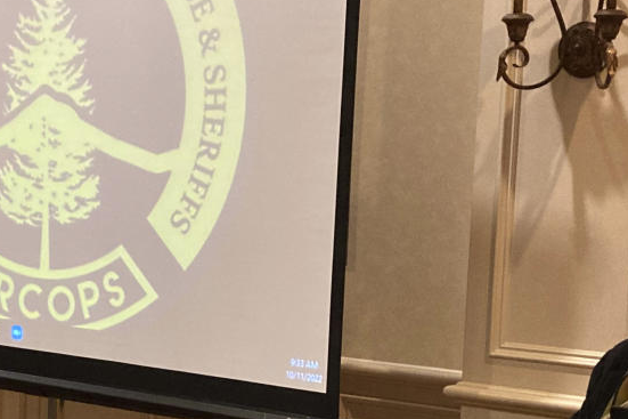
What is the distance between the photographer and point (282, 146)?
373cm

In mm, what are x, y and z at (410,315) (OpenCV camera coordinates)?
(303, 331, 4120)

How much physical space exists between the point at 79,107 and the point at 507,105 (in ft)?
4.35

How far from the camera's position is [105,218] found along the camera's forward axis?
13.3 feet

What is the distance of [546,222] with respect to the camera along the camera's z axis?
12.0ft

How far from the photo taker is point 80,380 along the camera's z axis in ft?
13.3

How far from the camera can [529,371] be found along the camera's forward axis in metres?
3.67

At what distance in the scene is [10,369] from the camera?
4.19m

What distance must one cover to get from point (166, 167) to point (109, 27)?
48 cm

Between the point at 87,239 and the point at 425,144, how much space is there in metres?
1.08

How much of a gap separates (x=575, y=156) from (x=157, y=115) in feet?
4.07

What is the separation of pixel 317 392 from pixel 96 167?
1017 millimetres

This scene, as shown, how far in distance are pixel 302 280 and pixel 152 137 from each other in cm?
68

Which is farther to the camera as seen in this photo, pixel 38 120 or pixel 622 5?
pixel 38 120

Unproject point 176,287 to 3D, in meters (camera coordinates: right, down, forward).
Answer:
(-0.41, 0.23, 3.91)

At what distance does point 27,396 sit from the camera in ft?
16.0

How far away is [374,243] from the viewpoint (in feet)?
13.7

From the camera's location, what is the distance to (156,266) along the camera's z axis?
12.9ft

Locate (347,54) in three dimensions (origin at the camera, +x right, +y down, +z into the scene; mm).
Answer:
(90, -421, 3579)
